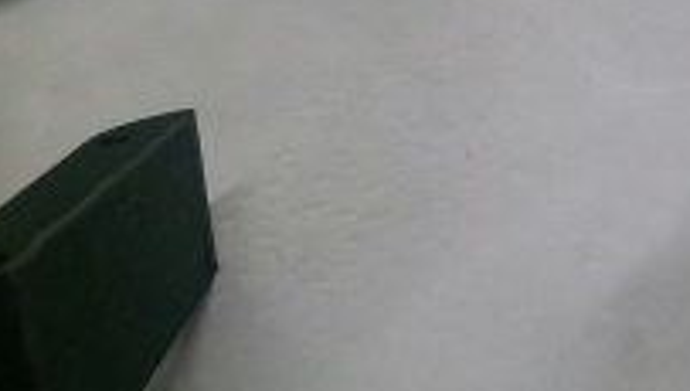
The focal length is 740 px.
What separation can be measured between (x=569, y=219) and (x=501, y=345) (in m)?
0.02

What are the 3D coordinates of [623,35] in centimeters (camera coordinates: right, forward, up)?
(4.5, 11.2, 2.6)

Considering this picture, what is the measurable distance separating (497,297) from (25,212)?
5.7cm

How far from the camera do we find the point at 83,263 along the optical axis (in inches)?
2.83

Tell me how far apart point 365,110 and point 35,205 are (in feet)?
0.17

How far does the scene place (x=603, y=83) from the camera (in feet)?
0.36

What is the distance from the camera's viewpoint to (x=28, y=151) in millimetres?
119

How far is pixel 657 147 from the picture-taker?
0.340 ft

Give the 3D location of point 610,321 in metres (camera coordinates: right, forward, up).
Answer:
(0.036, 0.095, -0.017)

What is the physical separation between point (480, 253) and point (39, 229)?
0.183ft

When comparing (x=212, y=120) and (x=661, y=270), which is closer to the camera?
(x=661, y=270)

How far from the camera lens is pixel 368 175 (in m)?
0.11

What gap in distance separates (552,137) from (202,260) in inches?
2.05

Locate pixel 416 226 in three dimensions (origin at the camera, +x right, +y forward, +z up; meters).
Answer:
(0.010, 0.105, -0.004)

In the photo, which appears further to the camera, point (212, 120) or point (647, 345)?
point (212, 120)

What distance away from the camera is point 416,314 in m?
0.10

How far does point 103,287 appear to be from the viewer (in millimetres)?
75

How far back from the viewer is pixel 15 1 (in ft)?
0.43

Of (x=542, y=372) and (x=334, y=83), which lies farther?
(x=334, y=83)

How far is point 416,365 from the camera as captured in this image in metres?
0.10
